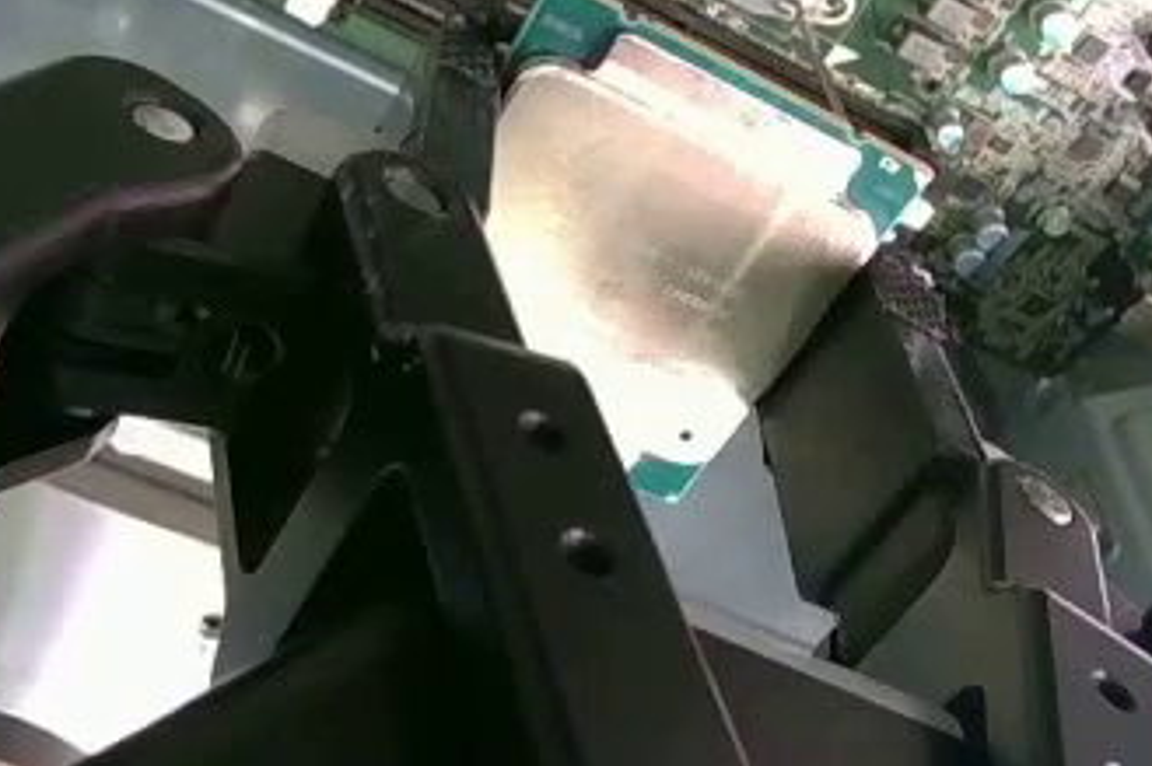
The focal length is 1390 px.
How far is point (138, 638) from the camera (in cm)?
39.9
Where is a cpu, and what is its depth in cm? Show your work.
Pixel: (681, 236)
Opposite edges: (505, 96), (796, 342)
Size in the image = sqrt((796 - 505)^2 + (342 - 96)^2) = 381 px
True size: about 4.2 cm
Distance from the camera = focal length * true size / size in the image = 1390 * 4.2 / 381 = 15.3 cm
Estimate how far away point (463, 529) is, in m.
0.079
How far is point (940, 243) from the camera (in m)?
0.355
